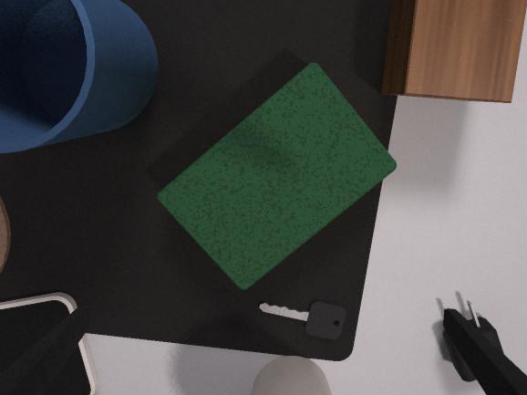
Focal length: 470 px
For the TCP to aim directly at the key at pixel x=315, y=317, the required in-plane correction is 3 cm right and 8 cm down.
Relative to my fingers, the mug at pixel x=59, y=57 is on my left.
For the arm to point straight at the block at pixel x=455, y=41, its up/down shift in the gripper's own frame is 9 cm up.
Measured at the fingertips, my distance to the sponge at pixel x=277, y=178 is 12 cm.
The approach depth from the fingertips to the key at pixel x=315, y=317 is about 15 cm.
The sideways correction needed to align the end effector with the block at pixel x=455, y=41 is 9 cm right.
